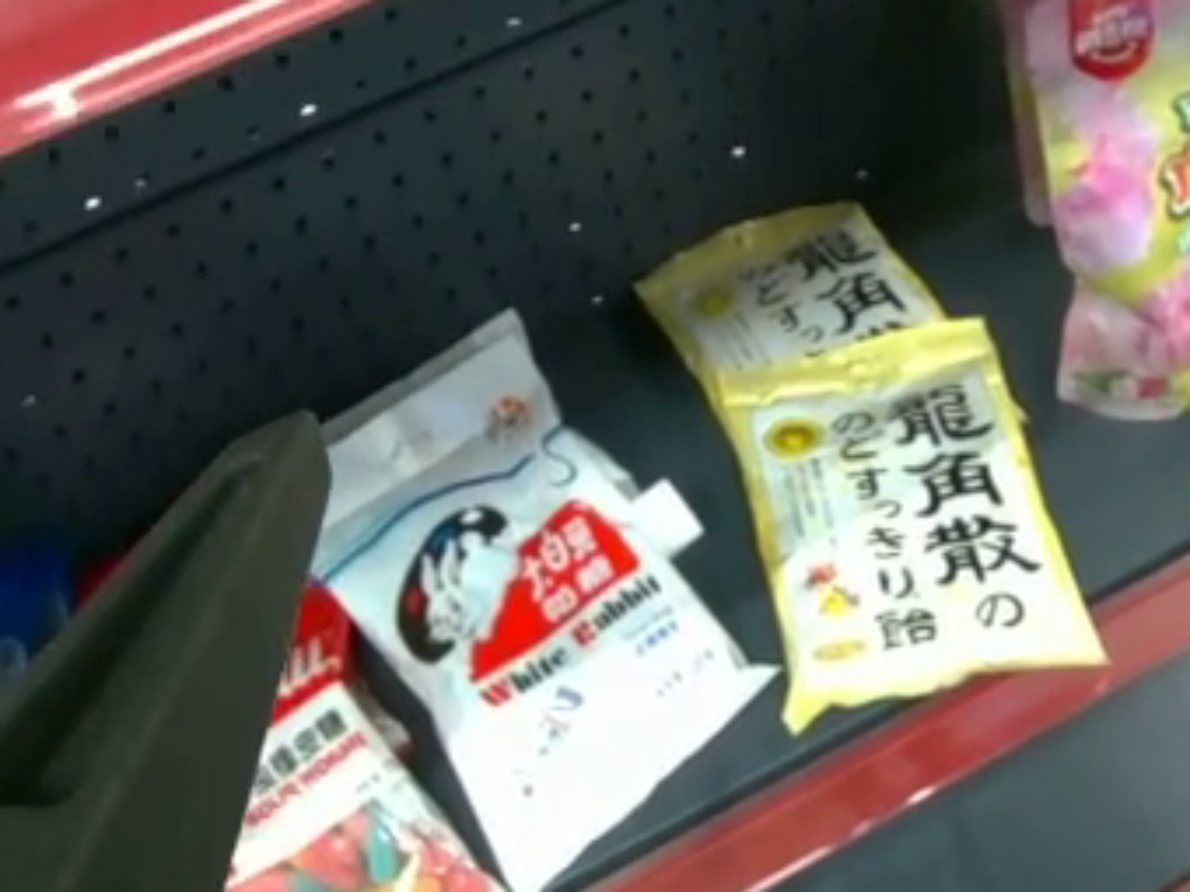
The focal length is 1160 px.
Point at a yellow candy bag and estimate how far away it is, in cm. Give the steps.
Pixel: (915, 557)
Edges: (762, 550), (1039, 488)
Span in the image = sqrt((1039 - 762)^2 + (550 - 488)^2) = 284 px
Actual span ≈ 12.4 cm
Depth = focal length * actual span / span in the image = 1160 * 12.4 / 284 = 50.6 cm
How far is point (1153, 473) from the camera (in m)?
0.54
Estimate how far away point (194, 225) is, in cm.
51.1
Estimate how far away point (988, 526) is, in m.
0.50
